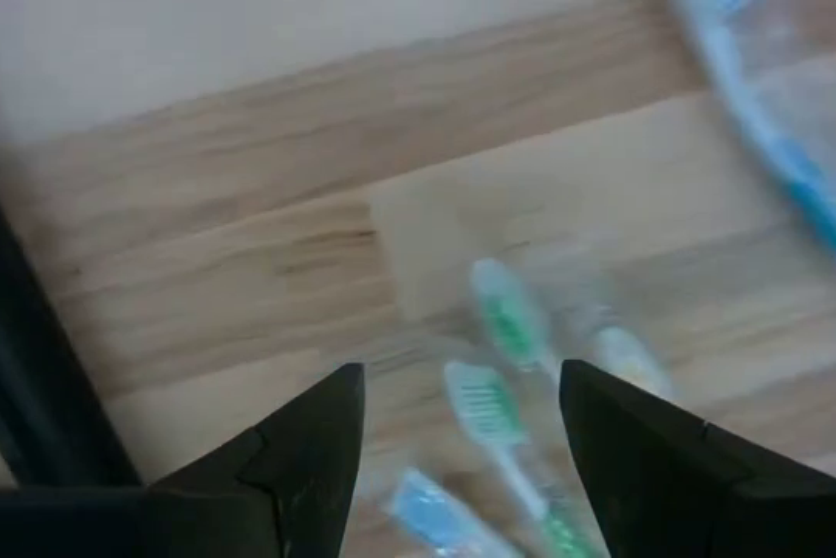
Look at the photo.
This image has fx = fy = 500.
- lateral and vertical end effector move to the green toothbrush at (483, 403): 9 millimeters to the right, 36 millimeters down
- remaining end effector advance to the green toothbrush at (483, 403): 42 millimeters
